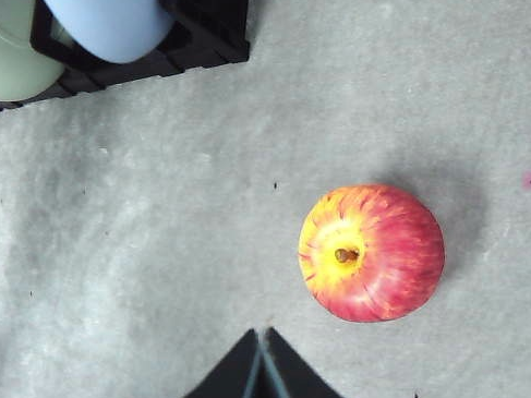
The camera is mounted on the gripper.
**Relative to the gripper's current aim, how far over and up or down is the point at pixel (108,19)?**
9.0 centimeters to the left, 9.2 centimeters up

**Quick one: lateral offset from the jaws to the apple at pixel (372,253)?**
5.2 centimeters to the right

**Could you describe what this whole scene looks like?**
A red and yellow apple sits on a mottled grey surface, seen from above. In the upper left corner is part of a black rack or basket holding smooth pale blue and pale green items. The dark tip of what looks like a gripper pokes in at the bottom edge.

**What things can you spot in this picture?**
An apple, a black rack or basket with pale blue and pale green items in it, and a dark gripper tip.

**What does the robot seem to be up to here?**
Possibly getting ready to pick up the apple.

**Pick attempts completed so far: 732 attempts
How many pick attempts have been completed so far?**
732 attempts

